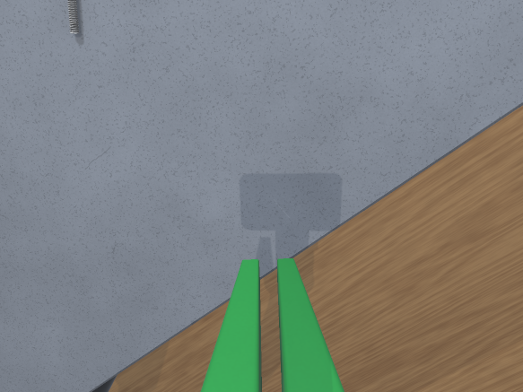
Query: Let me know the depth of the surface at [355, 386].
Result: 55.2 inches from the camera.
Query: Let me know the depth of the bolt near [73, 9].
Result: 8.3 inches from the camera.
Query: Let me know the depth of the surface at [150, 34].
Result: 8.5 inches from the camera.
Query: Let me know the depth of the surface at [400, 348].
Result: 52.3 inches from the camera.
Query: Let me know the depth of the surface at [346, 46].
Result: 8.2 inches from the camera.
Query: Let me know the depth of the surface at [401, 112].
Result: 8.5 inches from the camera.
